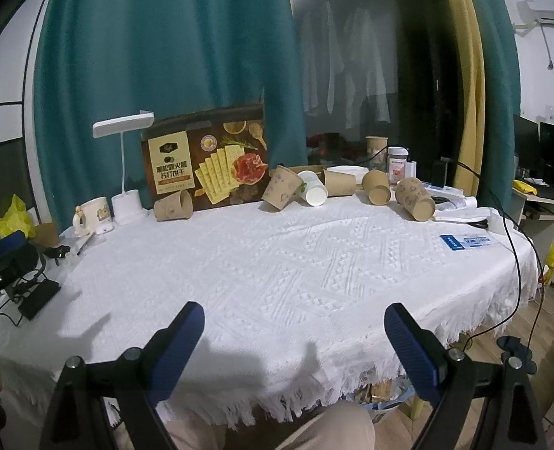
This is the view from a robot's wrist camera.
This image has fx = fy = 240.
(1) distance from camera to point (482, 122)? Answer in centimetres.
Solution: Approximately 66.7 centimetres
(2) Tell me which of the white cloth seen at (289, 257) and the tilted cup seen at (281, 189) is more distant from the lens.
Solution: The tilted cup
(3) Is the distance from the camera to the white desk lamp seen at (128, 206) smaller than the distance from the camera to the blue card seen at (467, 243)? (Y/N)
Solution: N
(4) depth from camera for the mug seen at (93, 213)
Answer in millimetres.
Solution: Approximately 541 millimetres
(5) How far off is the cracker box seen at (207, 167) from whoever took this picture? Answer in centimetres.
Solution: Approximately 58.9 centimetres
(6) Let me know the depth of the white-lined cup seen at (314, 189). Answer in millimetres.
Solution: Approximately 548 millimetres
